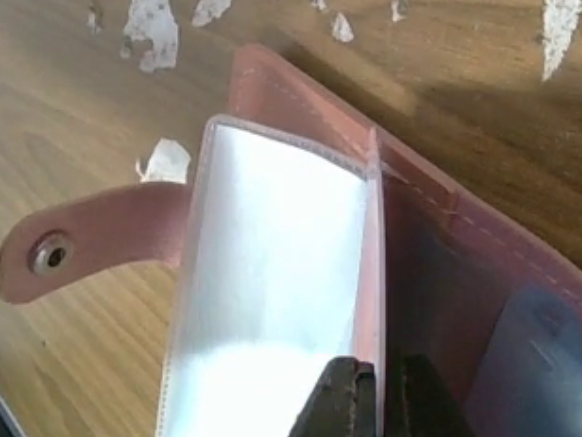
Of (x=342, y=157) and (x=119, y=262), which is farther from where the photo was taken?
(x=119, y=262)

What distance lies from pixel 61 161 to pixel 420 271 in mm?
166

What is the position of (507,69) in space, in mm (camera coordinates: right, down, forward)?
(31, -21, 101)

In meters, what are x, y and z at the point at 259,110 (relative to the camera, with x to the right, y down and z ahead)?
(-0.006, -0.021, 0.146)

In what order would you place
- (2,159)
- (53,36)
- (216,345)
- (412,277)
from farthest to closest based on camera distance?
(2,159) → (53,36) → (216,345) → (412,277)

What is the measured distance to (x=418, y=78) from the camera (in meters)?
0.116

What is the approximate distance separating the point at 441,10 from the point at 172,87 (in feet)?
0.293

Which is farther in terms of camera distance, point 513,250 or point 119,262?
point 119,262

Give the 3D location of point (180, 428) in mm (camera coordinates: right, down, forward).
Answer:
(-23, 45, 167)

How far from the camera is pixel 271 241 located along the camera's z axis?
13.6 centimetres

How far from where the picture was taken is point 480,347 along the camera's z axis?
0.110 m

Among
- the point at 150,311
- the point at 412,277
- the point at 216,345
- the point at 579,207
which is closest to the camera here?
the point at 579,207

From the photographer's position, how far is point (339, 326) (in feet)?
0.437

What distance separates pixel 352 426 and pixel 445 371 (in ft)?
0.155

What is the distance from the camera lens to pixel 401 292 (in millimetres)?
122

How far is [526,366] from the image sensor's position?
99 millimetres

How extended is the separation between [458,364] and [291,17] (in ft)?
0.231

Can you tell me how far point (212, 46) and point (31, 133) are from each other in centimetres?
13.0

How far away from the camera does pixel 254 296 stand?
5.63 inches

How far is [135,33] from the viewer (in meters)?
0.194

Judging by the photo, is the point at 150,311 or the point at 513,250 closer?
the point at 513,250

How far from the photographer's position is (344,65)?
12.9 cm
